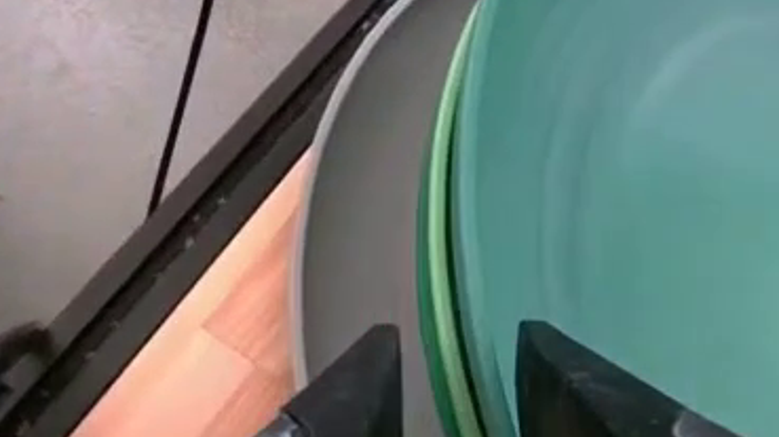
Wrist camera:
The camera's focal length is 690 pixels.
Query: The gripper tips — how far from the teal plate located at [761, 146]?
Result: 10.3 cm
